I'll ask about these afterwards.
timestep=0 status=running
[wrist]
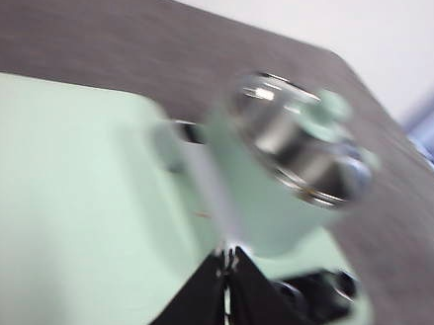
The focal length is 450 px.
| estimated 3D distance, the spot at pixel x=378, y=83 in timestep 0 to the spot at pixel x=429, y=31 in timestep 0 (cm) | 19.0 |
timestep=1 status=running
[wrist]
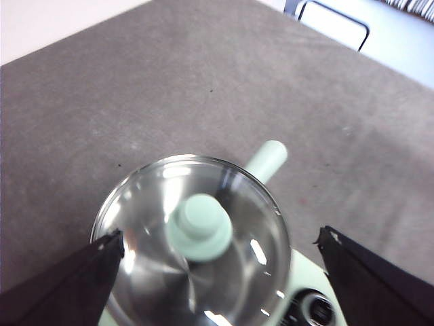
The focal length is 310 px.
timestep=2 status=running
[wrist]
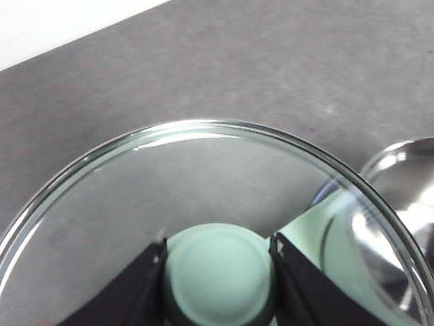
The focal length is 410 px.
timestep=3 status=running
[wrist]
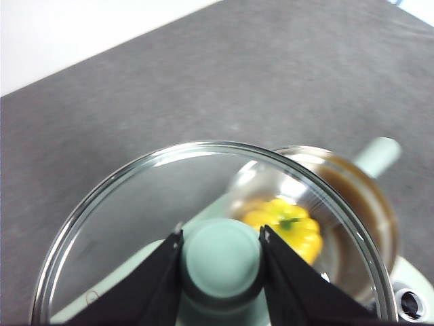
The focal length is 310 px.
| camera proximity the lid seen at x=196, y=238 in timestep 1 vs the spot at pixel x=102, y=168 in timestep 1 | lid seen at x=196, y=238 in timestep 1 |
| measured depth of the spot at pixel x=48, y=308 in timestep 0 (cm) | 24.2 |
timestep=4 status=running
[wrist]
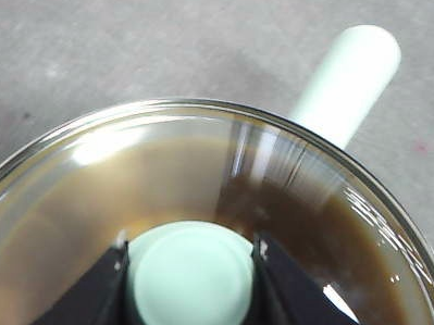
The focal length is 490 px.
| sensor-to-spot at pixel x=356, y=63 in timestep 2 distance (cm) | 54.1 |
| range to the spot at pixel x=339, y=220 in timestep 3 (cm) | 15.3 |
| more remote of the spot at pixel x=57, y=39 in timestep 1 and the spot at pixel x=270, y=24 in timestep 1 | spot at pixel x=270, y=24 in timestep 1 |
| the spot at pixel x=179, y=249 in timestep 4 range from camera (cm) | 10.8 |
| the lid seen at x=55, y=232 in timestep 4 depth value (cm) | 16.0 |
